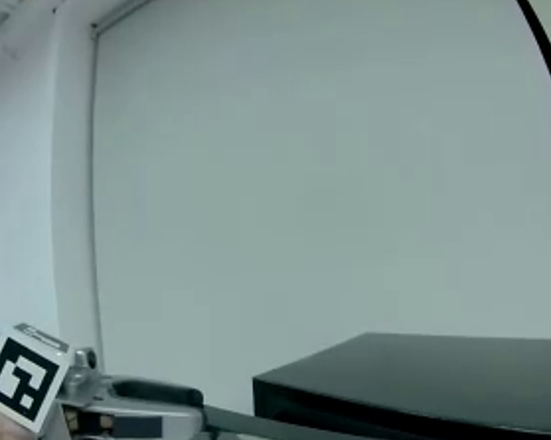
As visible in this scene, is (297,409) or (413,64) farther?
(413,64)

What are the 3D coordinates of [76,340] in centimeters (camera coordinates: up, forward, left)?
(-46.3, 96.2, 80.1)

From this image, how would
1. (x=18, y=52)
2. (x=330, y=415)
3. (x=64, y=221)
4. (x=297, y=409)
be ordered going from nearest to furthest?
(x=330, y=415)
(x=297, y=409)
(x=64, y=221)
(x=18, y=52)

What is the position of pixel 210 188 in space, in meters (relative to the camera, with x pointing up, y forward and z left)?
(0.113, 1.026, 0.220)

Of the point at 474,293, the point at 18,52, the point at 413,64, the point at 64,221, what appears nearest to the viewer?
the point at 474,293

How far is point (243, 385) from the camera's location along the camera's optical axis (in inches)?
34.81

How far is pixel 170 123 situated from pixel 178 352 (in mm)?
878

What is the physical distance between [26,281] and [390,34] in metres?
1.69

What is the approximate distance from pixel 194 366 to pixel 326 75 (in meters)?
1.08

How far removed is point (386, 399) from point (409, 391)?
3.3 cm

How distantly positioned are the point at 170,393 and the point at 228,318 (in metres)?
0.71

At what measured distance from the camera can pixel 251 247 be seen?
0.95 metres

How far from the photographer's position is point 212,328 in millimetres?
946

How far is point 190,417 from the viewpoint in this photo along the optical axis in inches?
8.20

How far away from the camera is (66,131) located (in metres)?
1.14

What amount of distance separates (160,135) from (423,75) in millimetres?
922

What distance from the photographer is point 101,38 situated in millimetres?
1357

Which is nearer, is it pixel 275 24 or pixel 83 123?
pixel 275 24

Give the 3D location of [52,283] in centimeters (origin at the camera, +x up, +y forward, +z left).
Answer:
(-21.5, 94.8, 86.9)

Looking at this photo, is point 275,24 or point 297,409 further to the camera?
point 275,24

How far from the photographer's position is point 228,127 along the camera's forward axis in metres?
1.04

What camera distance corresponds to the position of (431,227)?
2.685ft

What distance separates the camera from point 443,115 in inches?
33.55
